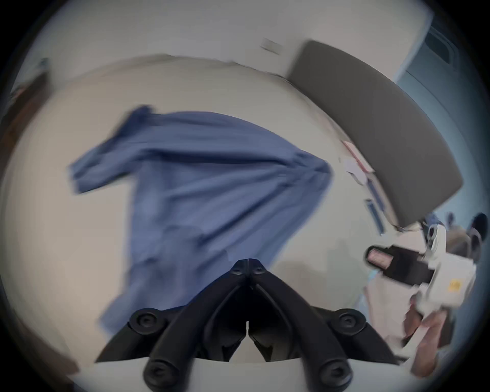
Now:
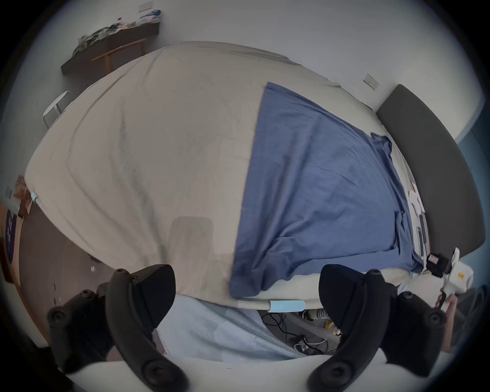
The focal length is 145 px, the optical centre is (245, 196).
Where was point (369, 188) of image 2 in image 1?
[273, 214]
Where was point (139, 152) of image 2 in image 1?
out of view
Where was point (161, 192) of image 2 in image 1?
out of view
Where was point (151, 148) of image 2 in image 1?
out of view
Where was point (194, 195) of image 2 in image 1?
out of view
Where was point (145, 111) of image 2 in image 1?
out of view
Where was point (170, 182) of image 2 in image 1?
out of view
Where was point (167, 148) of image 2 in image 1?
out of view
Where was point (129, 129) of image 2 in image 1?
out of view
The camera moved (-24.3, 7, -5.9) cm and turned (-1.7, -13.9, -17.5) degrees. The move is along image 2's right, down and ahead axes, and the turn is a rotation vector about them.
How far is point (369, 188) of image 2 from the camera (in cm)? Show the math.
In image 1: (273, 214)
Lens distortion: too large to triangulate
Estimated depth ≈ 30.6 cm
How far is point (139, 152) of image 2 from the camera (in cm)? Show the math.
In image 1: out of view, so can't triangulate
Estimated depth ≈ 20.5 cm
